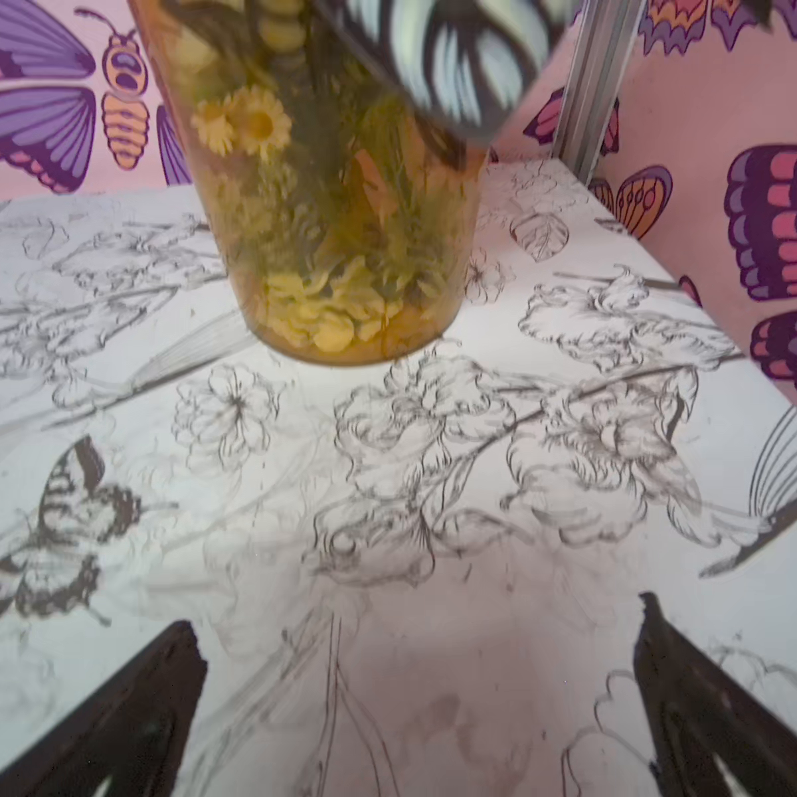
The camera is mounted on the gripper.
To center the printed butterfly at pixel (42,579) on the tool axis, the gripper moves 14.6 centimetres to the left and 5.0 centimetres down.
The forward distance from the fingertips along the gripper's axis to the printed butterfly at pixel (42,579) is 6.0 centimetres.
